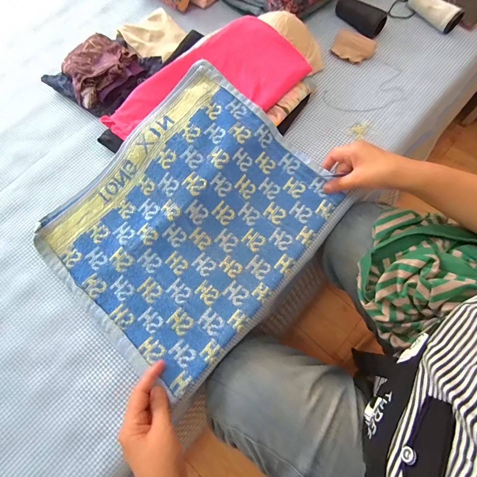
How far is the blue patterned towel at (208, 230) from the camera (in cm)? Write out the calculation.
Edge pixels: (280, 135), (97, 322)
Real size: about 40.7 cm
Apparent size = sqrt((280 - 97)^2 + (322 - 135)^2) = 262 px
Focal length: about 270 px
Depth = focal length * real size / apparent size = 270 * 40.7 / 262 = 41.9 cm
